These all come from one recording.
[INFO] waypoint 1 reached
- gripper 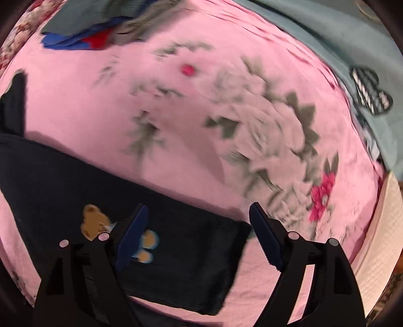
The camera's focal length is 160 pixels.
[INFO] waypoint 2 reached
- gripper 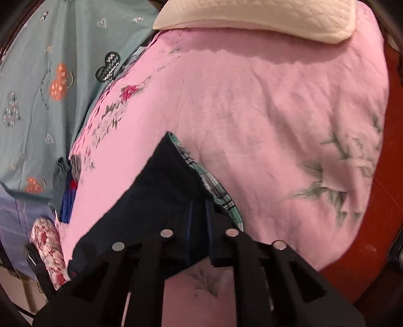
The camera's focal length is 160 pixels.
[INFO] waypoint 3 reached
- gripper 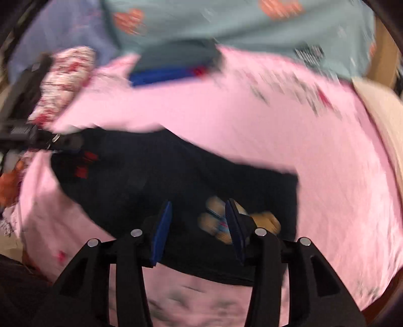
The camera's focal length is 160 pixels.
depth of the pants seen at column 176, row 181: 177 millimeters.
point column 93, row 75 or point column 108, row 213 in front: Point column 108, row 213.
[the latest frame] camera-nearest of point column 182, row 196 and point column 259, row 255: Point column 259, row 255.
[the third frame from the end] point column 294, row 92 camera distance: 173 millimeters.
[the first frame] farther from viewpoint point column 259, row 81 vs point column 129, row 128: Point column 259, row 81.
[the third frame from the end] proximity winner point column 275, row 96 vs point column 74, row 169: Point column 74, row 169.
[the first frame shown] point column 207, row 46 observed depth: 160 millimeters.
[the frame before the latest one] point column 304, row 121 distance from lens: 115 millimeters.
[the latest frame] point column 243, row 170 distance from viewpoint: 174 millimeters.
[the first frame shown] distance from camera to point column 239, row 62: 164 millimeters.
